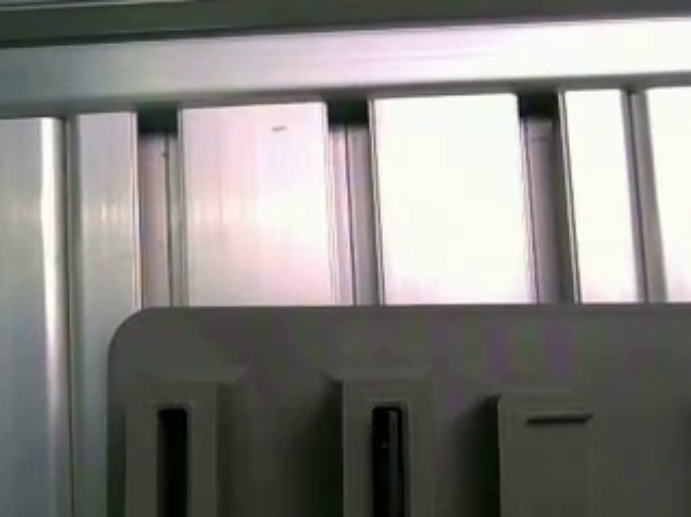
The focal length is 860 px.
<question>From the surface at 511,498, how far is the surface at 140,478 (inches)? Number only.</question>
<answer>3</answer>
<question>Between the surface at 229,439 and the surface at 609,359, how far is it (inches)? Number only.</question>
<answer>3</answer>
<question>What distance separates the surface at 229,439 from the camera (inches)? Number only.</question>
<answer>6</answer>
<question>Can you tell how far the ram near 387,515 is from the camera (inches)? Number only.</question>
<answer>6</answer>
